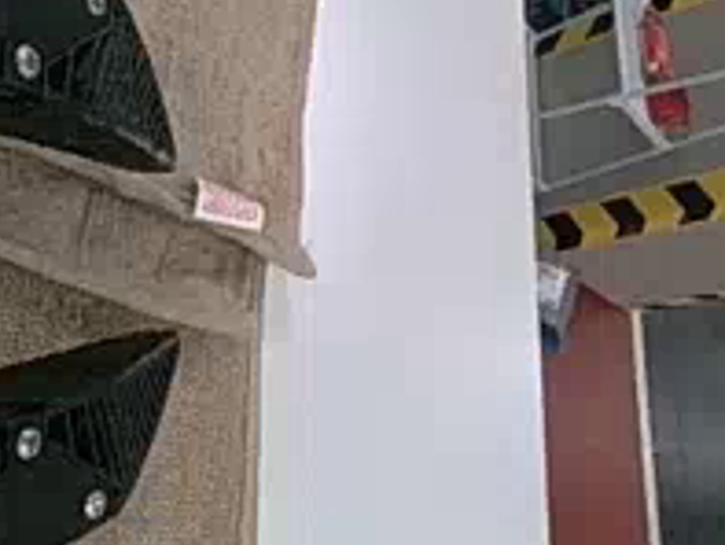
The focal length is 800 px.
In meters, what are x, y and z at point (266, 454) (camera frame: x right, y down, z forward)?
(-0.033, 0.065, 0.293)

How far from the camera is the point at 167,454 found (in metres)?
0.249

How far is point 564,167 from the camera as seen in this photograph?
228.6 cm

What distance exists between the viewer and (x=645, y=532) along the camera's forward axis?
279.6cm

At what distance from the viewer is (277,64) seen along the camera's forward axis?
1.001 ft

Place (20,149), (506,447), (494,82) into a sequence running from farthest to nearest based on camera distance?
(494,82)
(506,447)
(20,149)

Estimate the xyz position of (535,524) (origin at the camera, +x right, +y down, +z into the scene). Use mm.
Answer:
(94, 137, 429)

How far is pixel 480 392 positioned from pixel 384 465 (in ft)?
0.295

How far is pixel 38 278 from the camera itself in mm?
228

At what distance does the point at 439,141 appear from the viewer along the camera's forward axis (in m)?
0.431

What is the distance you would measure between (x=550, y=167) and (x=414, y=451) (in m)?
2.073

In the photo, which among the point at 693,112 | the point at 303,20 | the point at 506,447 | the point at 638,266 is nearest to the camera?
the point at 303,20

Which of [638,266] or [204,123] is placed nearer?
[204,123]

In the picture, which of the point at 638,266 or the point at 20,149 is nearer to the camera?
the point at 20,149

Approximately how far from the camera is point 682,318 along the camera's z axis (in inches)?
142.36

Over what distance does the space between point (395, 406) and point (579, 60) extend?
7.295 ft

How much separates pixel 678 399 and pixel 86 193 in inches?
137.91

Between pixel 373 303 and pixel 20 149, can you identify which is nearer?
pixel 20 149

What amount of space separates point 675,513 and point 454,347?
120.89 inches

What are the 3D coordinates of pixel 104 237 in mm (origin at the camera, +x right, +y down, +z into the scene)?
(-73, -10, 239)

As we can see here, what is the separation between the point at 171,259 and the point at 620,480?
107.27 inches

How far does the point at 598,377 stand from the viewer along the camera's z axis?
270.0cm

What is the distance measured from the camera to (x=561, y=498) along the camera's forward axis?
2347 mm
